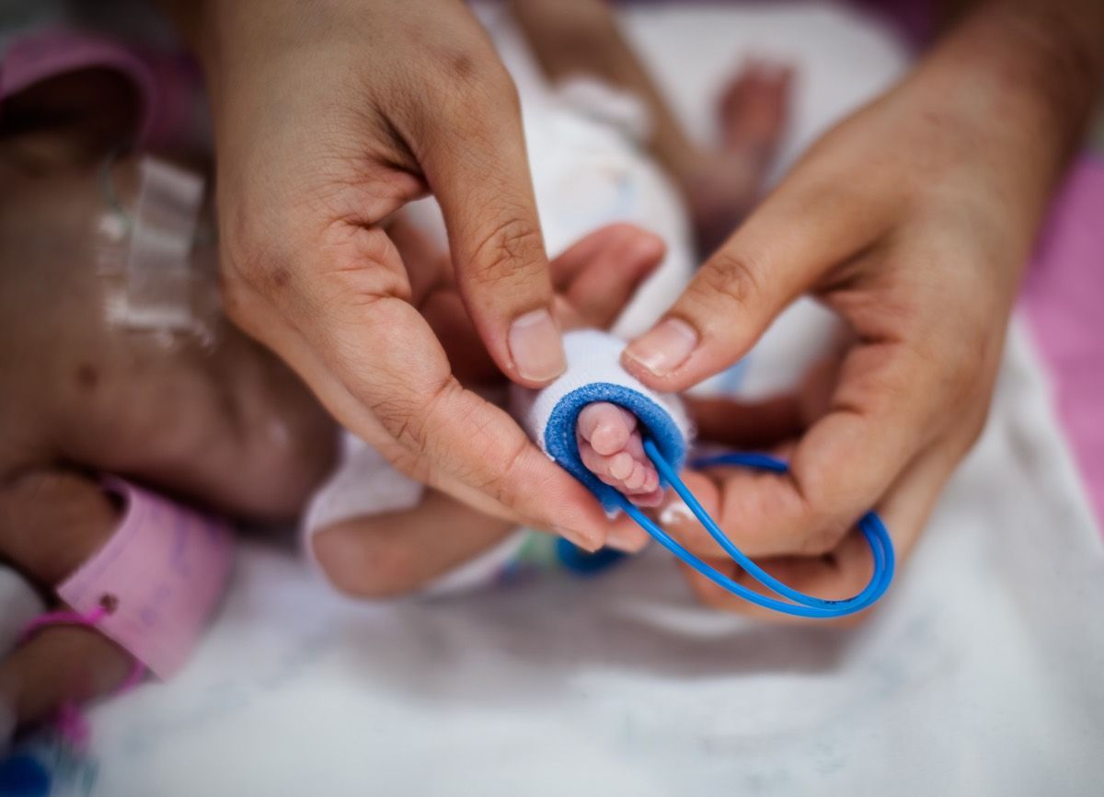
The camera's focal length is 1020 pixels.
From the viewpoint of this photo, the pink fabric cuff seen at (155, 577) is 289 millimeters away.
The pink fabric cuff seen at (155, 577) measures 45 millimeters across.
